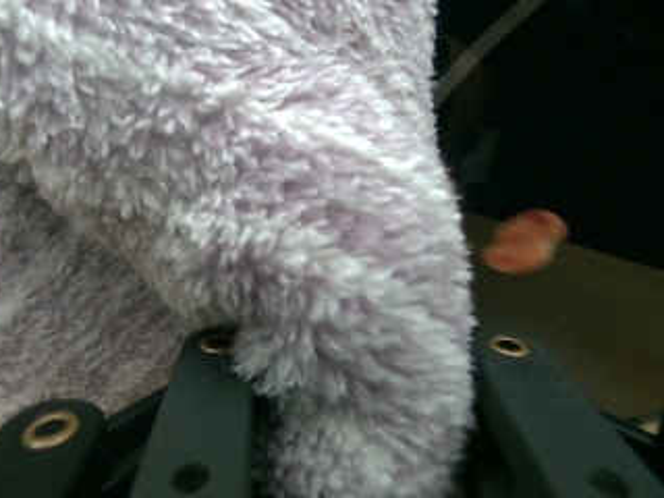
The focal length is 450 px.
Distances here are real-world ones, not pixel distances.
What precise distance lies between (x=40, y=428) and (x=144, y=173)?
3.9 cm

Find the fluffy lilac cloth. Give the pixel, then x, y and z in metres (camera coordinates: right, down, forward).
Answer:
(196, 196), at (-0.020, -0.008, 0.066)

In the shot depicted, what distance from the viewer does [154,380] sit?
0.096 meters

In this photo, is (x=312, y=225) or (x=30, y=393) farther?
(x=30, y=393)

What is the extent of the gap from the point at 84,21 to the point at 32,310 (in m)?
0.058

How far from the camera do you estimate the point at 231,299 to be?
6.8 cm

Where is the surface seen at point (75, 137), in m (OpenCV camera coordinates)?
(-0.039, -0.017, 0.064)

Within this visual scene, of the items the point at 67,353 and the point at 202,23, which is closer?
the point at 202,23

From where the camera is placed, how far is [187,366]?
0.071 metres

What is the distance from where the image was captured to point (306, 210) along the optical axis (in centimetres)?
6.2

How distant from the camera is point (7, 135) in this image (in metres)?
0.066

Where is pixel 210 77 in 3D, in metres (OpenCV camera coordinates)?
(-0.017, -0.024, 0.063)

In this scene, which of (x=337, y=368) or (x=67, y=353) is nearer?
(x=337, y=368)

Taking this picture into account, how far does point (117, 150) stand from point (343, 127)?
3.4 centimetres

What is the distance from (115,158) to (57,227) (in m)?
0.029

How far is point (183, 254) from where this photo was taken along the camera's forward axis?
6.8 cm

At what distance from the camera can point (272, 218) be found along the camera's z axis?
0.206ft

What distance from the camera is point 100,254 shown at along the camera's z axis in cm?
8.7
